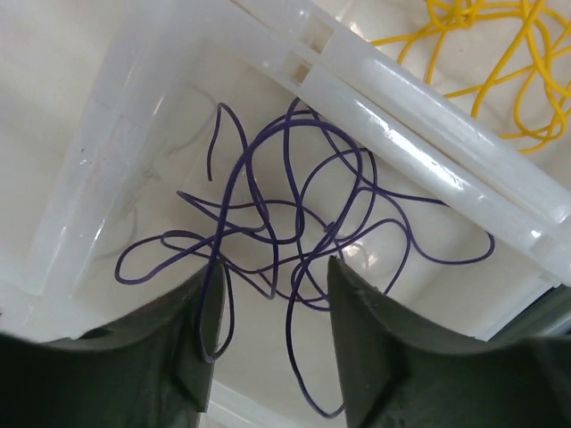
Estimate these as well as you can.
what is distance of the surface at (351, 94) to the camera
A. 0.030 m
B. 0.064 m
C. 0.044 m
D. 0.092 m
D. 0.092 m
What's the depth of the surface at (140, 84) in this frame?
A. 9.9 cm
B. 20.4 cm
A. 9.9 cm
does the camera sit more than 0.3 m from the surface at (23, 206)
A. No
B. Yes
A. No
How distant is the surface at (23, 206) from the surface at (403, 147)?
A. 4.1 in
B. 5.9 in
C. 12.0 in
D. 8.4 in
D. 8.4 in
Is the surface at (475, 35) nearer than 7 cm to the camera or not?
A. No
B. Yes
A. No
